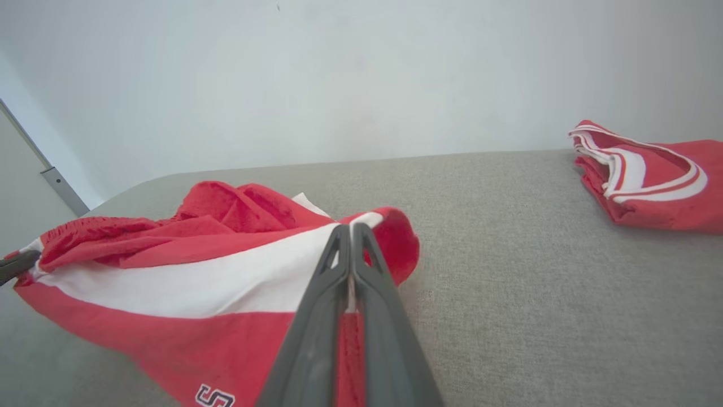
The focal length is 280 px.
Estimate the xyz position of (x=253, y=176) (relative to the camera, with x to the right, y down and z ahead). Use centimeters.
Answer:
(-17.6, -7.8, 44.8)

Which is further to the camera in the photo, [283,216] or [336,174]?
[336,174]

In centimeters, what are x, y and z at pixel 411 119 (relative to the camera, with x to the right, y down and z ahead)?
(9.7, -20.8, 54.9)

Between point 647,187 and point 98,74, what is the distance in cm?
110.6

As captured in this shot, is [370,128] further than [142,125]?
No

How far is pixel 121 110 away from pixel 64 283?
2.658 ft

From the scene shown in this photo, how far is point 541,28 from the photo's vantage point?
41.8cm

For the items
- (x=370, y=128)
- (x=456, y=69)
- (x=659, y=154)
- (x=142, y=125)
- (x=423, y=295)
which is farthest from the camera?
(x=142, y=125)

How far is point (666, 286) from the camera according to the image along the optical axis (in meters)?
0.169

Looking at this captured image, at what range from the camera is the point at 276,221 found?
0.247 meters

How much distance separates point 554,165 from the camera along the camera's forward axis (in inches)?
12.64

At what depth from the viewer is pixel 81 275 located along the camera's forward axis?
188mm

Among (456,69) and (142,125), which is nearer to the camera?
(456,69)

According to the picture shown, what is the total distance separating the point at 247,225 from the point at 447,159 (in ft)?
0.910

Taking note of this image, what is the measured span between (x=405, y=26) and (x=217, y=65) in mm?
411

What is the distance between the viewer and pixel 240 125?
2.170 ft

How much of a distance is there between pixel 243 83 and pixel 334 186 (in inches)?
16.50

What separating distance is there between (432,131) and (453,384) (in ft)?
1.616

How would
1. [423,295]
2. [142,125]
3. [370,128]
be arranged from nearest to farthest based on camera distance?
1. [423,295]
2. [370,128]
3. [142,125]

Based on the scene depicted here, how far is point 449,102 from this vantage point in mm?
513

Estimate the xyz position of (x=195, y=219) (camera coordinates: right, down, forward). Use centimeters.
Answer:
(-14.2, -0.5, 23.3)

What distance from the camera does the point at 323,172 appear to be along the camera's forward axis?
41.2 centimetres

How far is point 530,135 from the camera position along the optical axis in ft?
1.657
